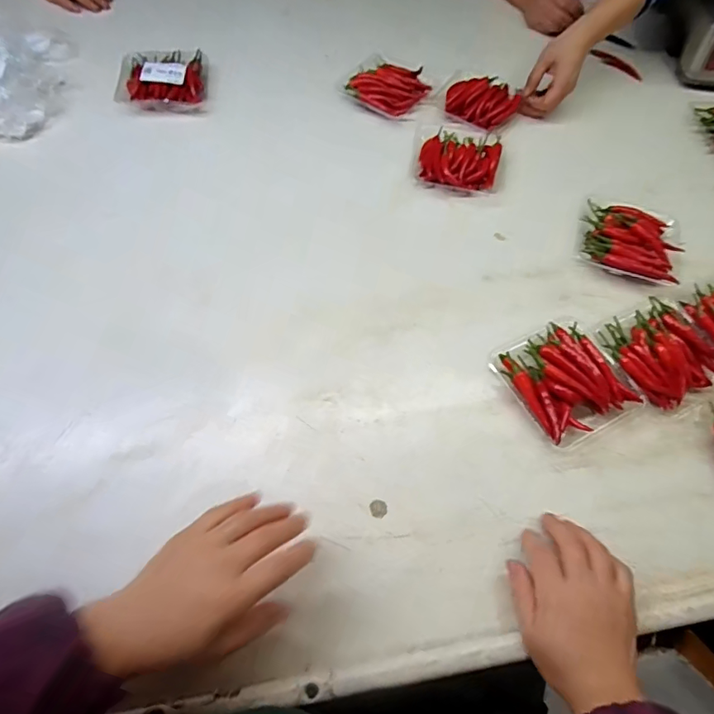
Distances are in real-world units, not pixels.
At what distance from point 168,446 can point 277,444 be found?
0.355 feet

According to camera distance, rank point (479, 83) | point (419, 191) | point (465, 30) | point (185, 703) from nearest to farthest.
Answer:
point (185, 703), point (419, 191), point (479, 83), point (465, 30)

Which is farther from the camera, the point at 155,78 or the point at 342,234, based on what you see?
the point at 155,78

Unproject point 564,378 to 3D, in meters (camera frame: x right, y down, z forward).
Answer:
(0.214, 0.022, 0.493)

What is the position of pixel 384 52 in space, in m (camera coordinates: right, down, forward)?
(0.047, -0.514, 0.804)

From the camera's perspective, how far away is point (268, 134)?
0.690 metres

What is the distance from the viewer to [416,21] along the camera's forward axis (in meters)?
0.865

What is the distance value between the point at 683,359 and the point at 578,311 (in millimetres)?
119

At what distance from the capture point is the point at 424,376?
0.513 meters

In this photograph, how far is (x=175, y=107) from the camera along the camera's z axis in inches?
27.68

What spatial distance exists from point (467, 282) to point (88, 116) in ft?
1.973

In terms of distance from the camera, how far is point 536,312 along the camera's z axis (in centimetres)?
56.7

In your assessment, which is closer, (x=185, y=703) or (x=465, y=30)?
(x=185, y=703)

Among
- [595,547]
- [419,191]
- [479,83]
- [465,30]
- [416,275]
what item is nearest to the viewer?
[595,547]

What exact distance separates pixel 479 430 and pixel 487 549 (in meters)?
0.114

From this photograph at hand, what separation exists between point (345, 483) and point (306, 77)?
65.7 cm

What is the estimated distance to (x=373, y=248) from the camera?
616 mm

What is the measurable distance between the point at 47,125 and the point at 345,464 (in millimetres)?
654

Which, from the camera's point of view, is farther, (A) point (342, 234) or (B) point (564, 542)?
(A) point (342, 234)

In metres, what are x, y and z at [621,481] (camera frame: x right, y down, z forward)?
(0.263, 0.123, 0.473)

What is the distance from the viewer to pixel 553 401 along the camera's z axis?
1.617 ft

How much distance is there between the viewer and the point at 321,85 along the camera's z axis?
2.482ft

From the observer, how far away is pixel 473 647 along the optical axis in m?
0.383
